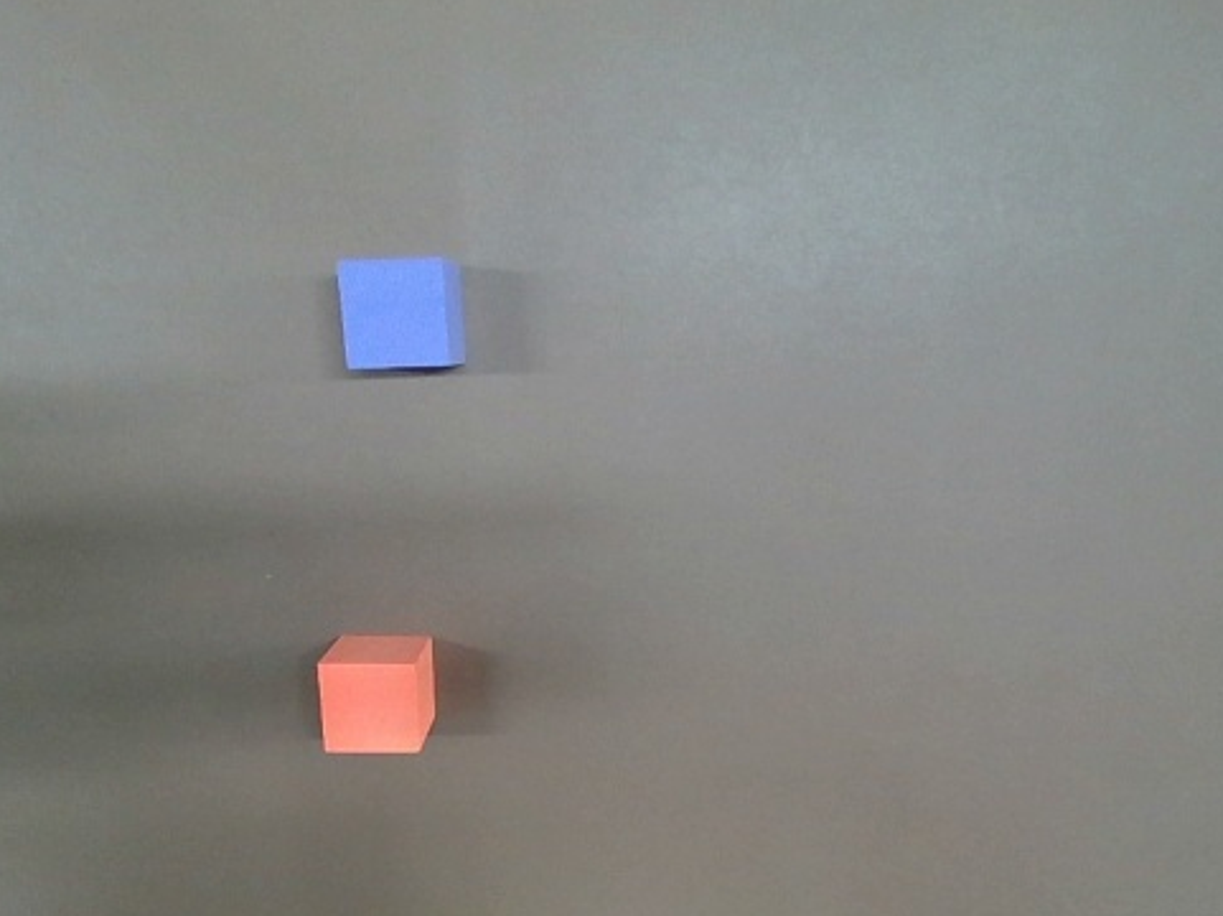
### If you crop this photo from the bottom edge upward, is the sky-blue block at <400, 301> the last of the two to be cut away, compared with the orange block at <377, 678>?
Yes.

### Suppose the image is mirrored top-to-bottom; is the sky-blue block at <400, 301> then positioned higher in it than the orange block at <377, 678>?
No.

